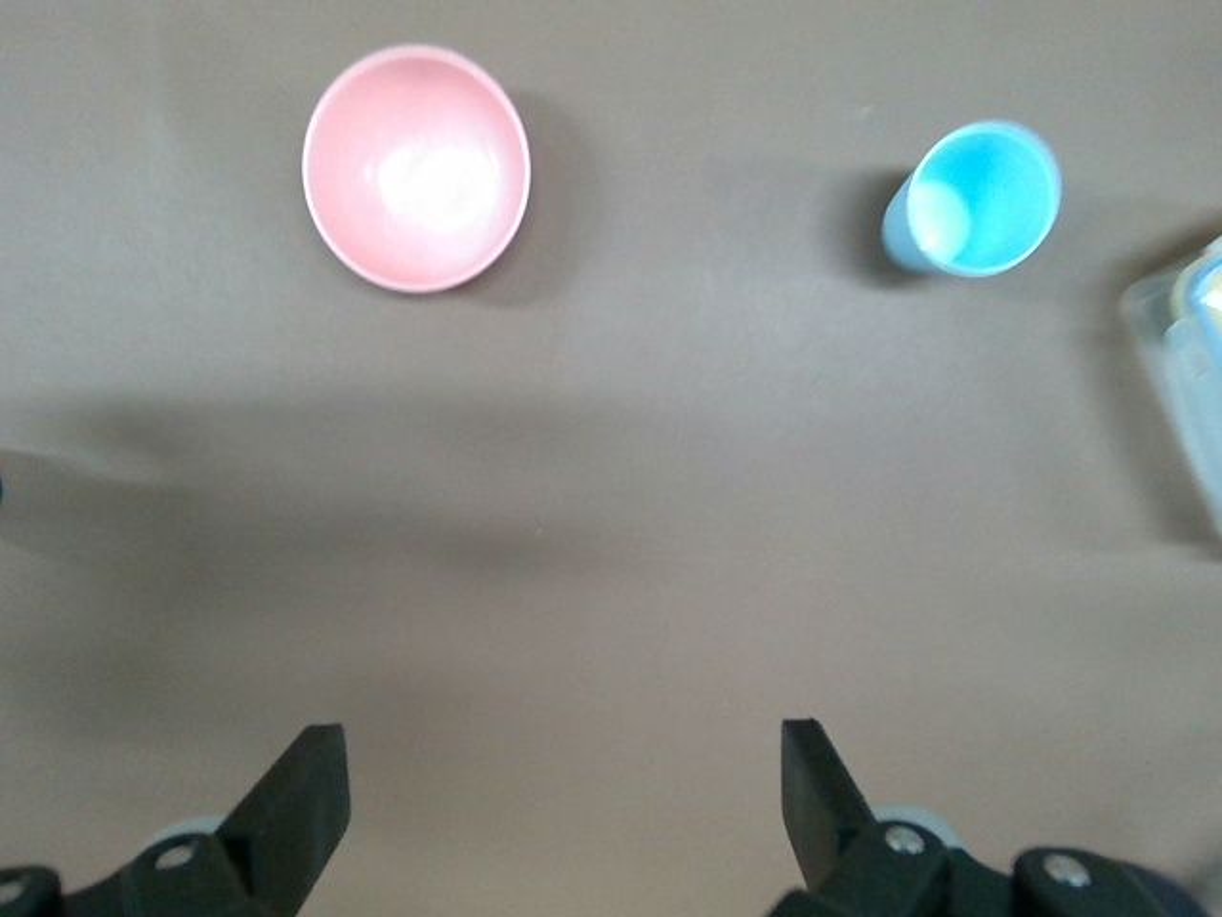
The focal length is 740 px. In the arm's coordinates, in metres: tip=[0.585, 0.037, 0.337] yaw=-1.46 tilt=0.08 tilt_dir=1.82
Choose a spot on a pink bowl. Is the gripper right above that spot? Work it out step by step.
Pink bowl: pixel (417, 170)
Spot straight below the gripper: (634, 485)
Gap right in the image ~ -0.134 m
Gap up in the image ~ 0.205 m
Image right, in the arm's axes = (cos(yaw), sin(yaw)) = (cos(-1.46), sin(-1.46)) = (0.111, -0.994)
Image up, in the arm's axes = (-sin(yaw), cos(yaw)) = (0.994, 0.111)
Move = gap right * image right + gap up * image up = -0.134 * (0.111, -0.994) + 0.205 * (0.994, 0.111) = (0.189, 0.156) m
New position = tip + move = (0.585, 0.037) + (0.189, 0.156) = (0.774, 0.193) m
Distance to move = sqrt(0.189**2 + 0.156**2) = 0.245 m
Lined up (within 0.02 m)? 0.245 >= 0.02, so no
